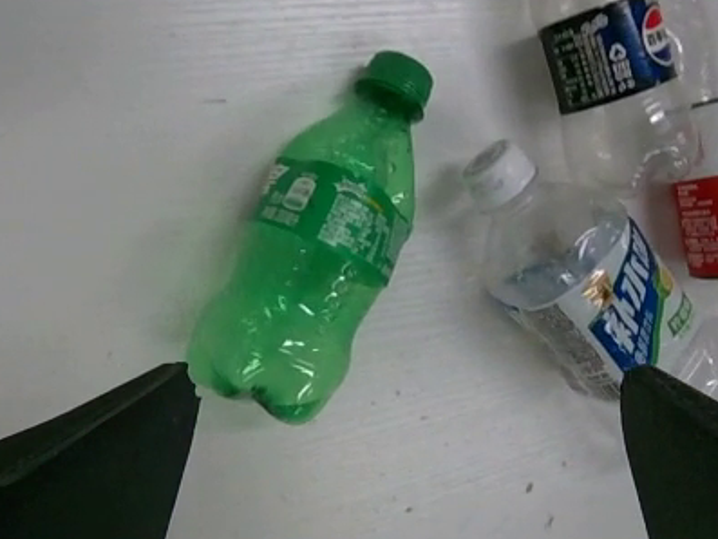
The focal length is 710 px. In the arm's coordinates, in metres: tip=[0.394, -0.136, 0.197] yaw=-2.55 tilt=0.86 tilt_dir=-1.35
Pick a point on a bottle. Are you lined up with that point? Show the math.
Bottle: at (326, 236)
Where the gripper would land, going straight down: (286, 310)
Gap right in the picture ≈ 0.015 m
Gap up in the picture ≈ 0.029 m
Picture right, in the arm's axes = (cos(yaw), sin(yaw)) = (cos(-2.55), sin(-2.55)) = (-0.830, -0.558)
Picture up, in the arm's axes = (-sin(yaw), cos(yaw)) = (0.558, -0.830)
Move = gap right × picture right + gap up × picture up = 0.015 × (-0.830, -0.558) + 0.029 × (0.558, -0.830) = (0.004, -0.032) m
New position = tip + move = (0.394, -0.136) + (0.004, -0.032) = (0.398, -0.168) m
Length of the move = √(0.004² + (-0.032)²) = 0.032 m
Lined up (within 0.02 m)? 0.032 ≥ 0.02, so no
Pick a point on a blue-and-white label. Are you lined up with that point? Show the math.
Blue-and-white label: at (606, 55)
Where the gripper would land, going straight down: (286, 310)
Gap right in the picture ≈ 0.140 m
Gap up in the picture ≈ 0.105 m
Picture right, in the arm's axes = (cos(yaw), sin(yaw)) = (cos(-2.55), sin(-2.55)) = (-0.830, -0.558)
Picture up, in the arm's axes = (-sin(yaw), cos(yaw)) = (0.558, -0.830)
Move = gap right × picture right + gap up × picture up = 0.140 × (-0.830, -0.558) + 0.105 × (0.558, -0.830) = (-0.058, -0.165) m
New position = tip + move = (0.394, -0.136) + (-0.058, -0.165) = (0.336, -0.301) m
Length of the move = √((-0.058)² + (-0.165)²) = 0.175 m
Lined up (within 0.02 m)? 0.175 ≥ 0.02, so no
